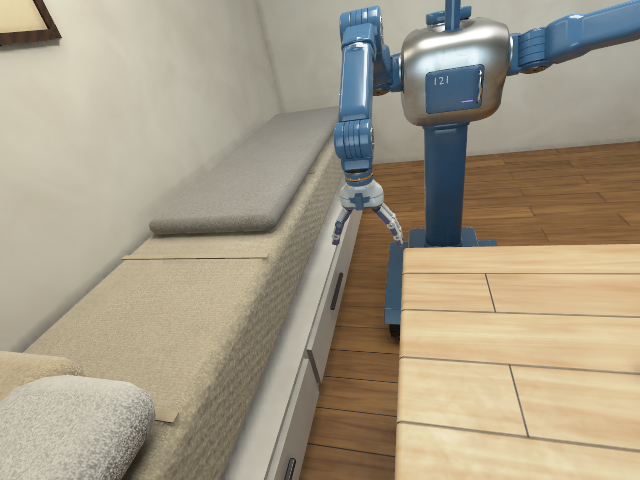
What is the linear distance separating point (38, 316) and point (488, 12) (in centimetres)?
322.6

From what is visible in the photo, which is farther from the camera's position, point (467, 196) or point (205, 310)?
point (467, 196)

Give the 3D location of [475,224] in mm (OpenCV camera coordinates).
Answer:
(1011, -101, 2199)

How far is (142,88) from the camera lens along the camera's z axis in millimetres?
1605

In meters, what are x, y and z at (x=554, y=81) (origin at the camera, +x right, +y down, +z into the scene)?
(1.835, -1.240, 2.647)

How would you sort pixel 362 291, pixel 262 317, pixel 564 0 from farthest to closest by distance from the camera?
pixel 564 0 → pixel 362 291 → pixel 262 317

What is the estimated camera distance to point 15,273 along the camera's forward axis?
42.60 inches

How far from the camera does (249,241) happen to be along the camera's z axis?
1348 millimetres

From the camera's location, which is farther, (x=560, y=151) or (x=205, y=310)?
(x=560, y=151)

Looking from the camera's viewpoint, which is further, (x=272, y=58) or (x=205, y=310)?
(x=272, y=58)

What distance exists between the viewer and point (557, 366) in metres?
0.556

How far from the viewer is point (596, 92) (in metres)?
2.628

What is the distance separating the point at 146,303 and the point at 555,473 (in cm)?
112.8

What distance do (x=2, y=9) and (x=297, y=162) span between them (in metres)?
1.179

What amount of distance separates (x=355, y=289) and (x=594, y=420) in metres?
1.423

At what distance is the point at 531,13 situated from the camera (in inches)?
96.34

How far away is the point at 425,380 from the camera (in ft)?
1.893

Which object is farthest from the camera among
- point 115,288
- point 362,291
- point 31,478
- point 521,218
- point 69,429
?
point 521,218

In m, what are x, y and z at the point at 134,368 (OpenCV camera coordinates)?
(-0.495, 0.343, 0.903)

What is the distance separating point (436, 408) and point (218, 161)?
2.027 m

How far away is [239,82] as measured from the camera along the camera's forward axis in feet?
8.180

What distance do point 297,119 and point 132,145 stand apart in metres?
1.346

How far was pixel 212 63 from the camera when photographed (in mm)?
2166
